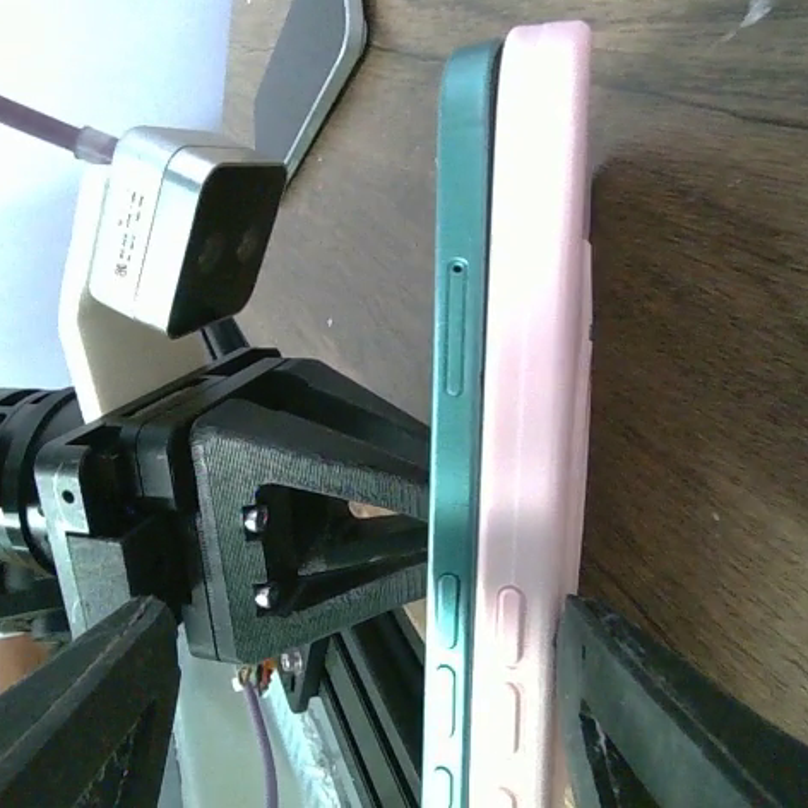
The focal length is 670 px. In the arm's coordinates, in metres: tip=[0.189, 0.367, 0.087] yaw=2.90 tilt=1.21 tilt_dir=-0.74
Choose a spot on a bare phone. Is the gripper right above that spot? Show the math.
Bare phone: pixel (322, 36)
Spot straight below the gripper: (465, 624)
Offset right in the image: about -0.173 m
Offset up in the image: about 0.191 m
Image right, in the arm's axes = (cos(yaw), sin(yaw)) = (cos(2.90), sin(2.90)) = (-0.971, 0.239)
Image up, in the arm's axes = (-sin(yaw), cos(yaw)) = (-0.239, -0.971)
Move = offset right * image right + offset up * image up = -0.173 * (-0.971, 0.239) + 0.191 * (-0.239, -0.971) = (0.122, -0.227) m
New position = tip + move = (0.189, 0.367) + (0.122, -0.227) = (0.311, 0.140) m
Length of the move = sqrt(0.122^2 + (-0.227)^2) = 0.258 m
Lined up (within 0.02 m)? 0.258 >= 0.02, so no
